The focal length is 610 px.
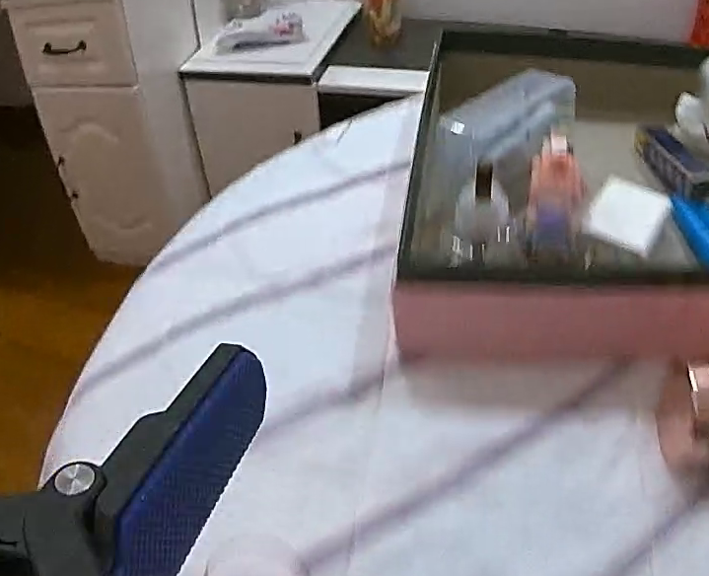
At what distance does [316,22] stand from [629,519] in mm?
1248

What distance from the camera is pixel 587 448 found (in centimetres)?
22.9

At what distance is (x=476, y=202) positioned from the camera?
256 millimetres

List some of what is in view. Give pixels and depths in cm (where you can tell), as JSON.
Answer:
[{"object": "clear case", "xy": [506, 120]}, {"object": "white adapter", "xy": [629, 215], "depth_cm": 28.7}, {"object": "pink box", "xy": [665, 307], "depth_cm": 22.8}, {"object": "round white striped table", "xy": [527, 510], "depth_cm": 21.5}, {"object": "blue box", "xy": [679, 159], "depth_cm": 31.8}]

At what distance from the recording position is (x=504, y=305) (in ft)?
0.787

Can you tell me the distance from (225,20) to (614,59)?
1138 mm

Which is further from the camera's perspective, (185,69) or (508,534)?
(185,69)

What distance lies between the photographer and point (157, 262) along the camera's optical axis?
338 mm

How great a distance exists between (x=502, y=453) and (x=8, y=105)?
7.466 ft

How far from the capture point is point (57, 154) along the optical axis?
1202 millimetres

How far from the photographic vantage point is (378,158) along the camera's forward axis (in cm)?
38.6

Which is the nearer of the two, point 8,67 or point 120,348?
point 120,348

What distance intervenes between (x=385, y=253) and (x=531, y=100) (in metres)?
0.114

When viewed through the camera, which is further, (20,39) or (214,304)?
(20,39)

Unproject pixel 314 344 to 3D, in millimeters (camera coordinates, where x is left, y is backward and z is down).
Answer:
(19, -282, 26)

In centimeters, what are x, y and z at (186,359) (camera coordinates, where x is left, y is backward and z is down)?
(8.0, -28.0, 3.5)

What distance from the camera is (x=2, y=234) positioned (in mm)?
1530

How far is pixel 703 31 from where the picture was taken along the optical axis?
108.1 centimetres
